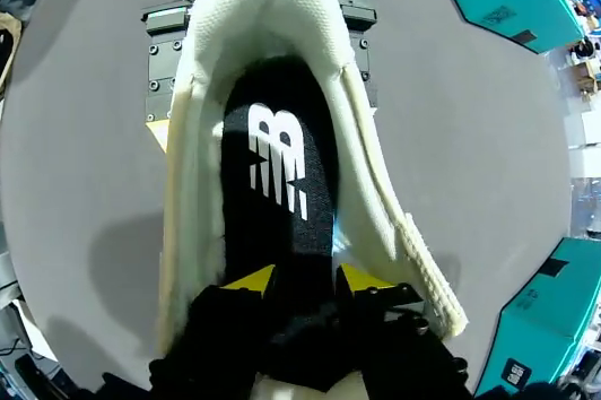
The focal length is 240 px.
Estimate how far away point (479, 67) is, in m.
0.210
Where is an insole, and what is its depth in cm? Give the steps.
Location: (278, 173)
Endpoints: (225, 223), (333, 223)
Size in the image = 333 - 225 = 108 px
Real size ≈ 5.0 cm
Distance = focal length · real size / size in the image = 240 · 5.0 / 108 = 11.1 cm
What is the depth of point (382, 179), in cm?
8.1
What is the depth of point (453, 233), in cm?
19.3
